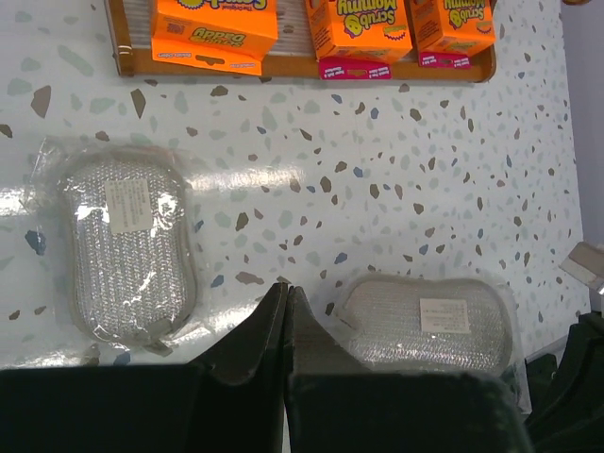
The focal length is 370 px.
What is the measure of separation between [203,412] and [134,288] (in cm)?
27.4

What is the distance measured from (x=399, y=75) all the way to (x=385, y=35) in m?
0.071

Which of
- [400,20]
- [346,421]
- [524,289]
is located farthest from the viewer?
[524,289]

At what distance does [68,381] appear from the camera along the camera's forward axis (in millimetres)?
32

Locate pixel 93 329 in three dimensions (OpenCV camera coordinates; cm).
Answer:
(-16.0, 7.5, 27.3)

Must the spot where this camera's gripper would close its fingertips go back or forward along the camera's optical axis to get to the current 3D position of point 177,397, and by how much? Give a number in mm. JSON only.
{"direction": "back", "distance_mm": 117}

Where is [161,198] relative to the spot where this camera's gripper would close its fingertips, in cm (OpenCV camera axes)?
(-10.8, -4.9, 14.3)

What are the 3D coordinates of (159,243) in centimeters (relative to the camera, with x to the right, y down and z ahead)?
(-11.7, 1.1, 29.0)

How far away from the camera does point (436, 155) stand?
0.517 meters

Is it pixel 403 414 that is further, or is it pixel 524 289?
pixel 524 289

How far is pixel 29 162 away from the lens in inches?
11.70

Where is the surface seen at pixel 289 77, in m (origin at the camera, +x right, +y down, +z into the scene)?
(-0.021, -0.169, 0.409)

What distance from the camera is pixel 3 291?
0.944 feet

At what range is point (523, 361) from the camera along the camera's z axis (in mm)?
599

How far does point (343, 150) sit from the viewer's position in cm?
44.3

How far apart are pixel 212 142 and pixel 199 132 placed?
0.016 metres

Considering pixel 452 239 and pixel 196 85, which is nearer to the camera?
pixel 196 85

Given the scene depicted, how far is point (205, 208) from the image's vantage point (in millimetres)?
364

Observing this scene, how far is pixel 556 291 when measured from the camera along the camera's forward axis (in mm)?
655

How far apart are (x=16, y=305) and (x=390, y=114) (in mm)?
441

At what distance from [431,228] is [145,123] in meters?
0.378

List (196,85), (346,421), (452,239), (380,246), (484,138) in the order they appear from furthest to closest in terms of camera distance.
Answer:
(484,138) > (452,239) > (380,246) > (196,85) > (346,421)

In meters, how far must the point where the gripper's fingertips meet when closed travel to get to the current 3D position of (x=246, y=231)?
0.243

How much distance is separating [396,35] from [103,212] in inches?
13.51

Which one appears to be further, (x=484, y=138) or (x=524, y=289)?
(x=524, y=289)

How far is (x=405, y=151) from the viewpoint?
489mm

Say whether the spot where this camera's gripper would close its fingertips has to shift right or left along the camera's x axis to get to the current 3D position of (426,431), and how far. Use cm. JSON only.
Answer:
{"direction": "right", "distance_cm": 1.8}
